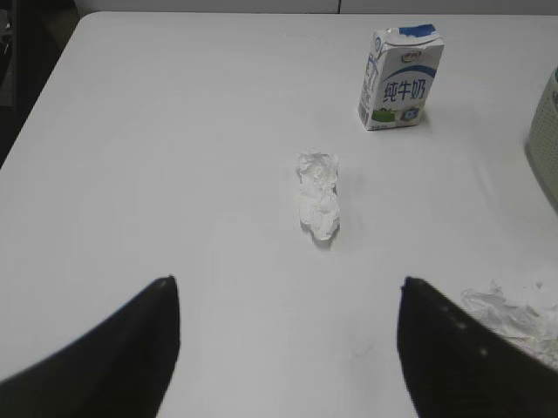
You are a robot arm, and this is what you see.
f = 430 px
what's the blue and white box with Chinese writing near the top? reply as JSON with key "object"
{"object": "milk carton"}
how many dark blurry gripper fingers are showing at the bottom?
two
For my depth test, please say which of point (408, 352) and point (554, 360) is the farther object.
point (554, 360)
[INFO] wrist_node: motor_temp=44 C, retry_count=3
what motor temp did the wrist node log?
The wrist node logged a motor temp of 44 C.
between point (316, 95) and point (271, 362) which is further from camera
point (316, 95)
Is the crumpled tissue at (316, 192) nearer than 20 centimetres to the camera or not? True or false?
false
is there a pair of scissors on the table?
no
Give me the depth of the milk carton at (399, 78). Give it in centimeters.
44.7 centimetres
